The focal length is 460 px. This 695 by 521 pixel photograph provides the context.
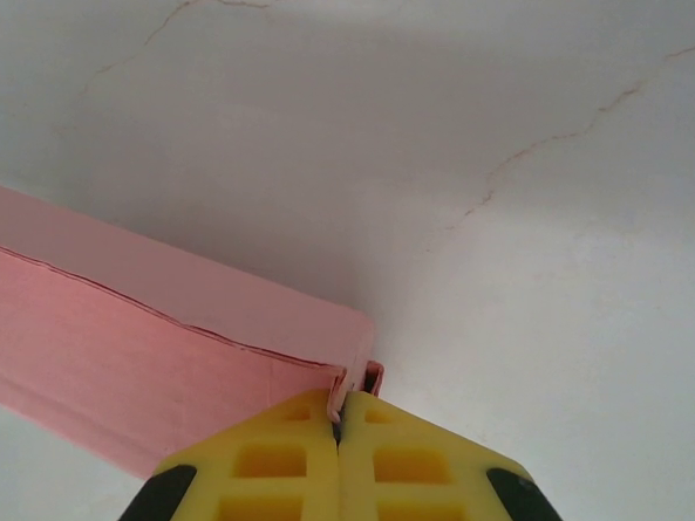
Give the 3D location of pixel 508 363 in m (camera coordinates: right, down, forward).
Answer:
(0.064, 0.041, 0.185)

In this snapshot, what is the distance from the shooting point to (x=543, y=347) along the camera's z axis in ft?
0.598

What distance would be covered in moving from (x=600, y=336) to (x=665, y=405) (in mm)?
34

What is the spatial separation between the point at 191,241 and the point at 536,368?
15.6cm

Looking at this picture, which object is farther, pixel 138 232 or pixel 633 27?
pixel 138 232

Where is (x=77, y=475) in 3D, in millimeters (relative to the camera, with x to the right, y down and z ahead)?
(-133, 107, 223)

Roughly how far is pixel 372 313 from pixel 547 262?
72 mm

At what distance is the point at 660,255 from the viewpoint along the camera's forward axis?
0.173 metres

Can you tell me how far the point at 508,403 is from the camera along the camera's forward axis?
186mm

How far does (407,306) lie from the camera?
191 mm

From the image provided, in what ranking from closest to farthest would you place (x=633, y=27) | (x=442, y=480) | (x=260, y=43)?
1. (x=442, y=480)
2. (x=633, y=27)
3. (x=260, y=43)

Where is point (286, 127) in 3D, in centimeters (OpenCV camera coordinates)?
(-2.6, -5.8, 19.7)

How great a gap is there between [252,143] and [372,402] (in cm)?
14.6

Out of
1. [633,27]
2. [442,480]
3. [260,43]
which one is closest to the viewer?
[442,480]

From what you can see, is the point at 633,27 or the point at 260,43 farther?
the point at 260,43

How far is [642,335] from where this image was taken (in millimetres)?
176

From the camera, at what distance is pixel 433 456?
2.78 inches

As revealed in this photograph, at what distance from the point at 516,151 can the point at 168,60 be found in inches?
6.21

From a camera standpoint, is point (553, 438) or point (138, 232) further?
point (138, 232)

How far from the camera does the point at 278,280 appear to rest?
0.657 ft

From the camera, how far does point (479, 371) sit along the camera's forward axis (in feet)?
0.613

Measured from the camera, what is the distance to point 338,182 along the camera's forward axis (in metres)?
0.194

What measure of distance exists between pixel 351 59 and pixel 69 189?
14.7 centimetres
